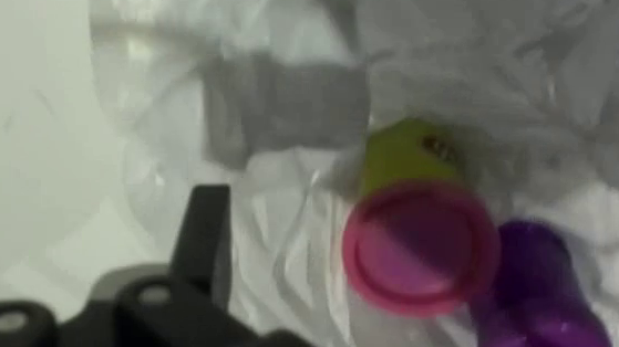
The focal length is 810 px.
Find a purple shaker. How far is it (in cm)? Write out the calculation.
Pixel: (543, 337)
Edges: (472, 317), (585, 300)
Apparent span = sqrt((585 - 472)^2 + (317 - 300)^2) = 114 px
Real span ≈ 4.0 cm
Depth = focal length * real span / apparent span = 810 * 4.0 / 114 = 28.4 cm
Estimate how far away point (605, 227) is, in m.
0.313
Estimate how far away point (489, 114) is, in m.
0.283
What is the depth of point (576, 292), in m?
0.293
